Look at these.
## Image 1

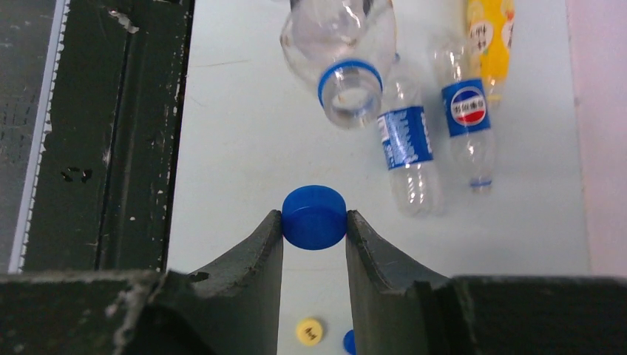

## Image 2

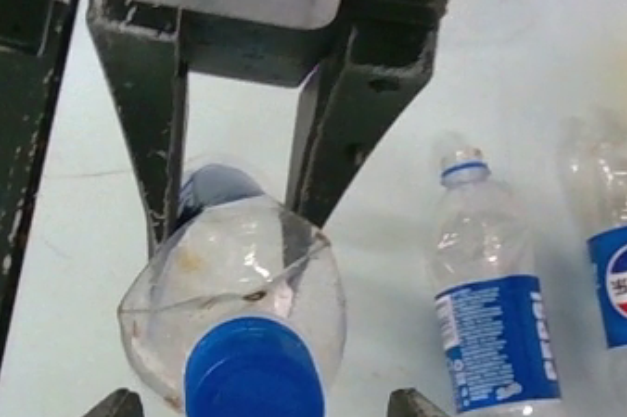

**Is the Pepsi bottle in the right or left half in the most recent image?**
right

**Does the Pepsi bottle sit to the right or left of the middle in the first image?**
right

